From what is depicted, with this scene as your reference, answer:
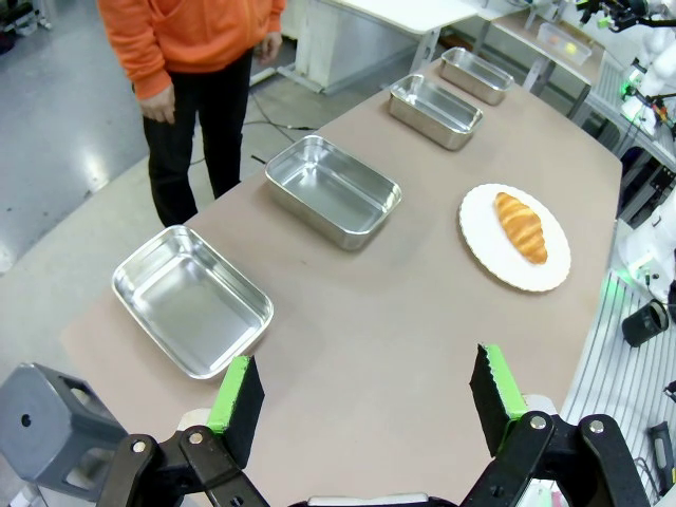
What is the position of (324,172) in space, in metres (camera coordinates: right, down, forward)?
(-0.021, -0.140, 0.610)

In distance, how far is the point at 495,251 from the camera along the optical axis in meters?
0.58

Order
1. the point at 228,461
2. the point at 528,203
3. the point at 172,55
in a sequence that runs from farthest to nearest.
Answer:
the point at 172,55 > the point at 528,203 > the point at 228,461

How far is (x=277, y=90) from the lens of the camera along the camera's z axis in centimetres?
221.1

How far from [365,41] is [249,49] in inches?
62.16

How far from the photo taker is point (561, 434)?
8.8 centimetres

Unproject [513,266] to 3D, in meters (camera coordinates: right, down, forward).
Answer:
(0.282, 0.012, 0.572)

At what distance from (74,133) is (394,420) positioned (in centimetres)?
232.1

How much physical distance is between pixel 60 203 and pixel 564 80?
3.82 meters

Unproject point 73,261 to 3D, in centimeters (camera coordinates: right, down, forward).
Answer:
(-117.2, 1.0, 142.3)

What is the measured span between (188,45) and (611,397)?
1189 millimetres

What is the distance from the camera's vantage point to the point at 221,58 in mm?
791

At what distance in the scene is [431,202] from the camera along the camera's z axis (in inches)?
24.76

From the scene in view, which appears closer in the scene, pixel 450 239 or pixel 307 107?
pixel 450 239

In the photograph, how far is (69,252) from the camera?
1.44 metres

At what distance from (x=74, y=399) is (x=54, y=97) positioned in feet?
7.47

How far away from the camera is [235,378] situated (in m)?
0.12

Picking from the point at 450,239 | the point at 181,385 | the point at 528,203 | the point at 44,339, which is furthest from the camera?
the point at 44,339

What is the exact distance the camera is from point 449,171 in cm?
68.1

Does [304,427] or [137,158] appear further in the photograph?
[137,158]

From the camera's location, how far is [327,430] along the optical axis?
1.352 feet

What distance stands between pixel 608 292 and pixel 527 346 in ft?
1.55
